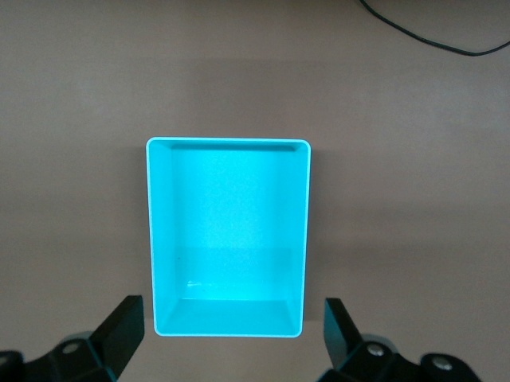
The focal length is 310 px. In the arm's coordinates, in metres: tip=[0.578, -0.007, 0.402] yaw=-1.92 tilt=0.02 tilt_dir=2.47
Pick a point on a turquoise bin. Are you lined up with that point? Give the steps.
Turquoise bin: pixel (229, 196)
Where the gripper would land: (250, 194)
Error right in the image ≈ -0.039 m
Error up in the image ≈ -0.005 m
Image right, in the arm's axes = (cos(yaw), sin(yaw)) = (cos(-1.92), sin(-1.92)) = (-0.342, -0.940)
Image up, in the arm's axes = (-sin(yaw), cos(yaw)) = (0.940, -0.342)
Move = error right * image right + error up * image up = -0.039 * (-0.342, -0.940) + (-0.005) * (0.940, -0.342) = (0.009, 0.038) m
New position = tip + move = (0.578, -0.007) + (0.009, 0.038) = (0.587, 0.031) m
Length of the move = sqrt(0.009^2 + 0.038^2) = 0.039 m
Lined up (within 0.02 m)? 0.039 >= 0.02, so no
